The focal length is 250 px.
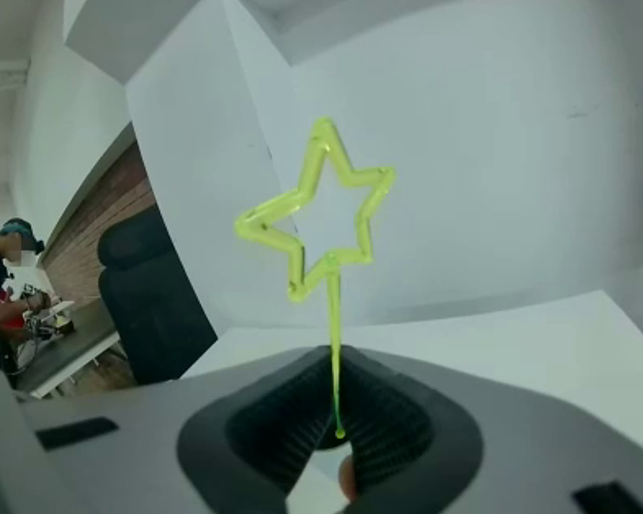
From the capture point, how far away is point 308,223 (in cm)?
46.9

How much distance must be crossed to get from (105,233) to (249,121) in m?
0.789

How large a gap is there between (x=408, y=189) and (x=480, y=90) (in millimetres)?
254

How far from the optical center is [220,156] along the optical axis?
0.441 m

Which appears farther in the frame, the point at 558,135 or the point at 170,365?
the point at 170,365

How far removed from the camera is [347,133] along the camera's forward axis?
19.85 inches

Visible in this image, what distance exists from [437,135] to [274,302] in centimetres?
49.6

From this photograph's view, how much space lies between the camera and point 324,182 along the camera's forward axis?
548 millimetres

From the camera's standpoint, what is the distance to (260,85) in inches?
15.19

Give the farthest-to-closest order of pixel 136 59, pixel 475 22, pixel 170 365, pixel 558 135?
1. pixel 170 365
2. pixel 136 59
3. pixel 558 135
4. pixel 475 22

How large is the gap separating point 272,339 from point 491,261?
52.0 cm

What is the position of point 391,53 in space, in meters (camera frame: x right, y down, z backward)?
(0.141, -0.414, -0.395)

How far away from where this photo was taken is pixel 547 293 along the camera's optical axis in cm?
46.7

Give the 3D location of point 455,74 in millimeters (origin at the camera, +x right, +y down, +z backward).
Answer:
(262, -354, -368)

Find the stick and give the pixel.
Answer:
[336,336]

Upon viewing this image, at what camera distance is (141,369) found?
2.627ft

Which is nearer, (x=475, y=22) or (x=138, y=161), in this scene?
(x=475, y=22)

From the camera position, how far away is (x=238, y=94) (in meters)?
0.372
